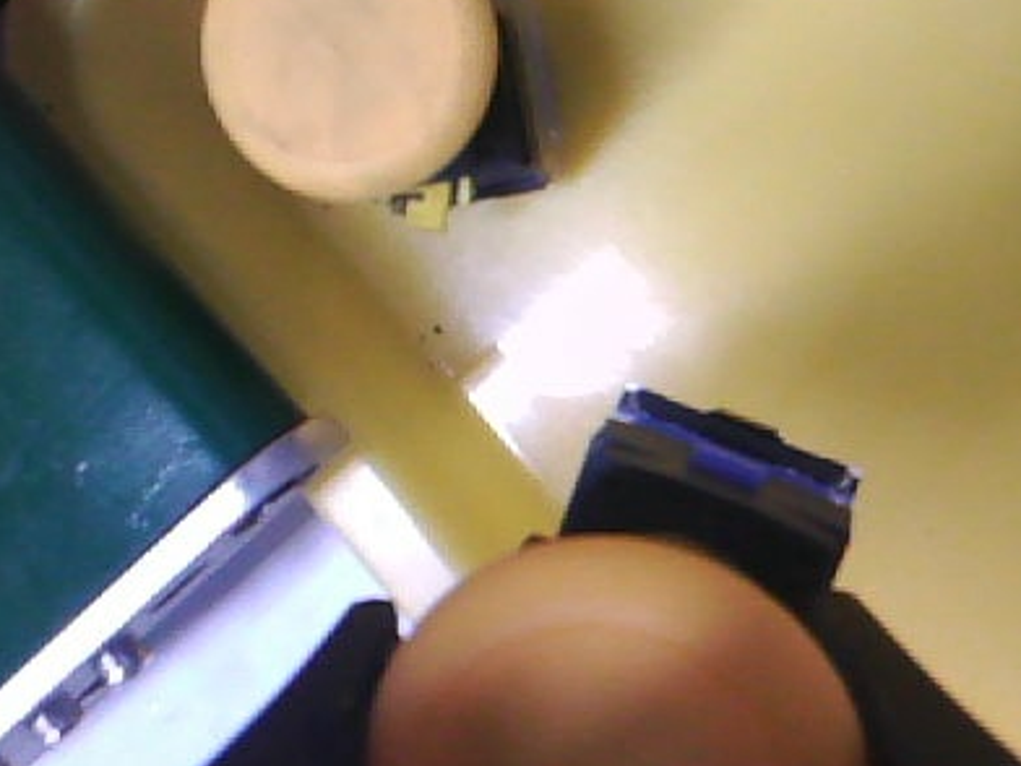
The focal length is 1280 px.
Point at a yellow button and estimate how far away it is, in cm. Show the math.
Location: (347, 45)
Endpoints: (201, 49), (496, 49)
Size in the image = 496 - 201 = 295 px
Physical size ≈ 3.8 cm
Depth = focal length × physical size / size in the image = 1280 × 3.8 / 295 = 16.5 cm
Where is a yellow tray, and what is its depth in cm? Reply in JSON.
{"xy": [884, 207], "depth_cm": 23.0}
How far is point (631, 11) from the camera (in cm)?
23.4
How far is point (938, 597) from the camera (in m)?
0.23
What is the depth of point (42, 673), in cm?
18.1
